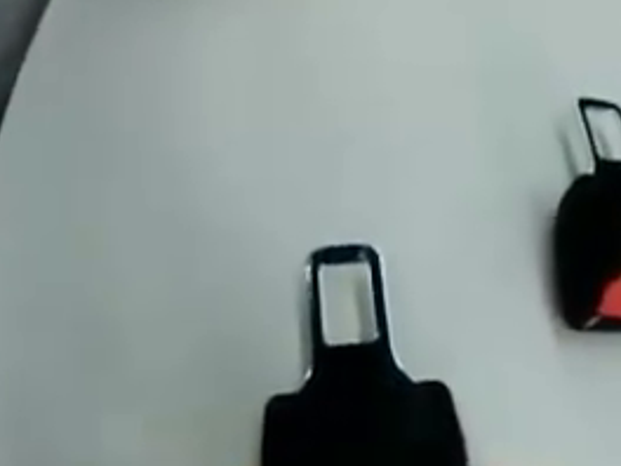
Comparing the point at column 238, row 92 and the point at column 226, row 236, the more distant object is the point at column 238, row 92.
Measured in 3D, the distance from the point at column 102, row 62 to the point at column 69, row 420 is 16.2 centimeters.
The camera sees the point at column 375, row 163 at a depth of 17.1 centimeters.
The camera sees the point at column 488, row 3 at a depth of 21.0 centimeters.
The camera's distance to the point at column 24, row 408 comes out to 14.2 centimeters.
